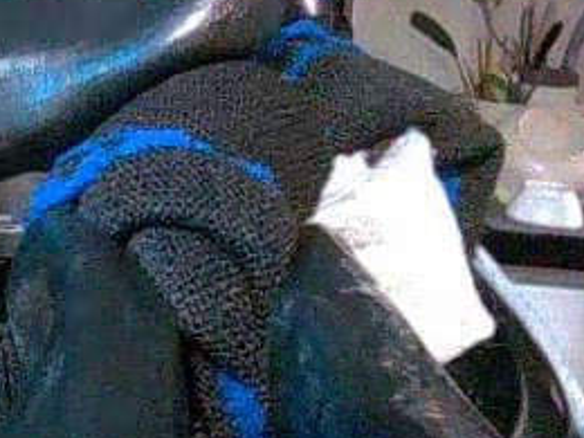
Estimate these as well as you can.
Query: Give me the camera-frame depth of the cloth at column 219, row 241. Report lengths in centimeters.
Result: 7.8 cm
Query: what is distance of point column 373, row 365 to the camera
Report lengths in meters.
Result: 0.070 m
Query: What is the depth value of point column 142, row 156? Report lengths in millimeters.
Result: 83 mm
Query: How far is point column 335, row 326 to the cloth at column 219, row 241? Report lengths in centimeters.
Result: 1.2 cm
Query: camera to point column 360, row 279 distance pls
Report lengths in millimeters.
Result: 83 mm
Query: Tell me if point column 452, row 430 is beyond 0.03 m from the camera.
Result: yes
